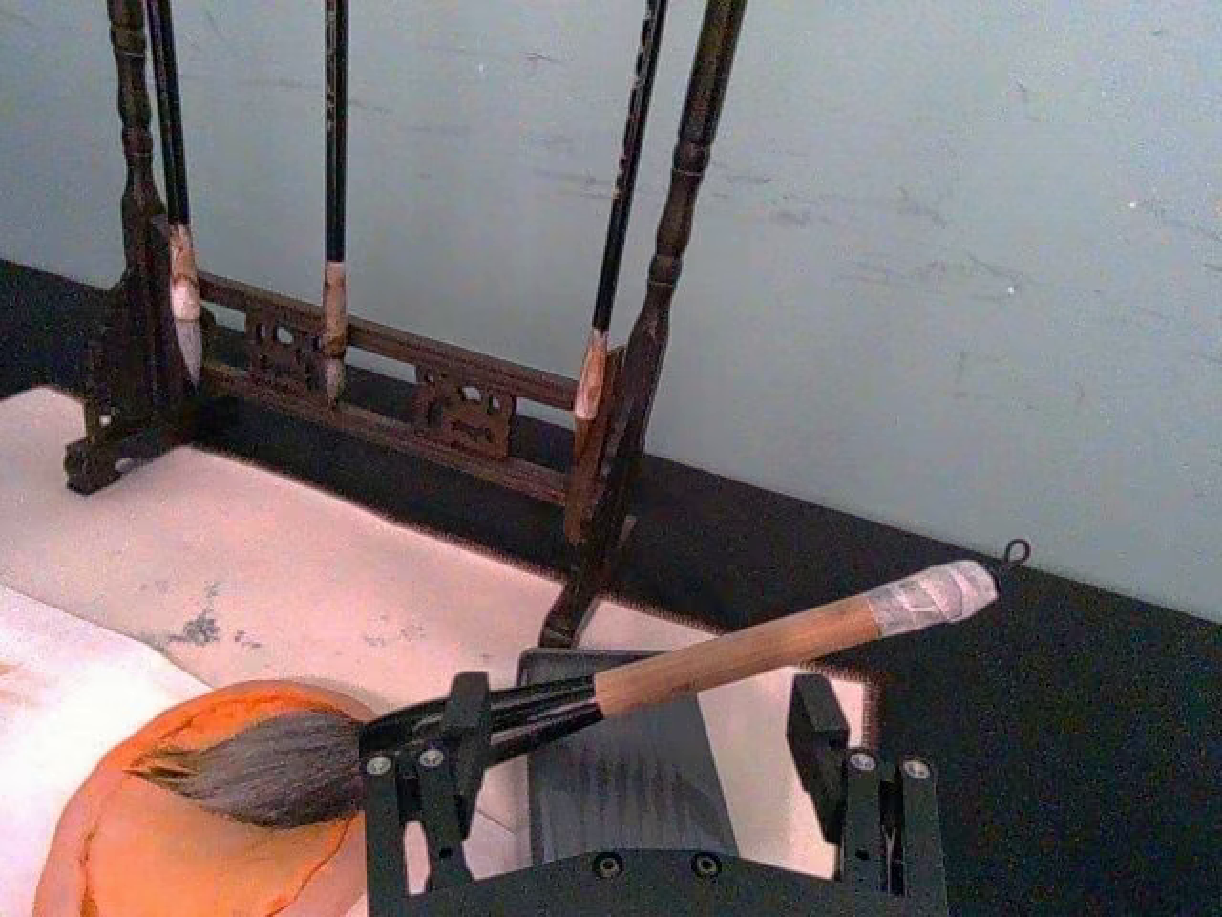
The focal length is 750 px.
Estimate the physical length of the brush handle at pixel (944, 593) from the picture. No need to be exact.
Answer: The estimate for the length of the brush handle at pixel (944, 593) is 12 cm.
Looking at this photo, what's the depth of the brush handle at pixel (944, 593)? No need to be exact.
Answer: The z-distance from the camera to the brush handle at pixel (944, 593) is 21 cm.
Is the brush handle at pixel (944, 593)'s width bigger than 2.9 cm?
Answer: Nope.
